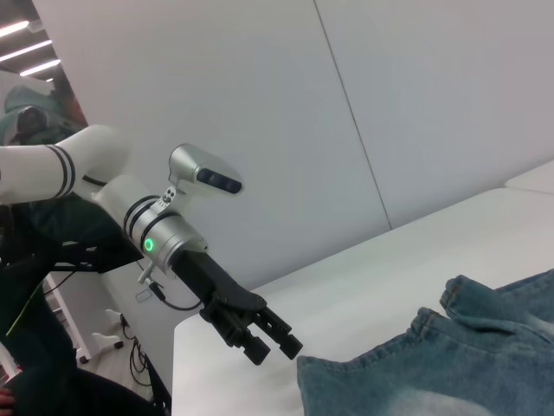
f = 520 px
> With the point at x=528, y=339 as zero, what's the depth of the point at x=167, y=220?
1: 14.6 centimeters
2: 28.6 centimeters
1
> With the point at x=333, y=334 as zero, what's the depth of the point at x=417, y=216?
1: 32.5 centimeters
2: 53.2 centimeters
1
> Camera distance of the point at x=95, y=65?
1: 79.2 centimeters
2: 42.5 centimeters
3: 147.3 centimeters
4: 274.1 centimeters
1
> What's the camera's distance to the point at x=384, y=118?
1: 87.6 centimeters
2: 403.2 centimeters
3: 188.0 centimeters
1
> How far away does the point at x=371, y=189 sit from the point where this was shot?
1: 89.4 centimeters
2: 53.6 centimeters
1
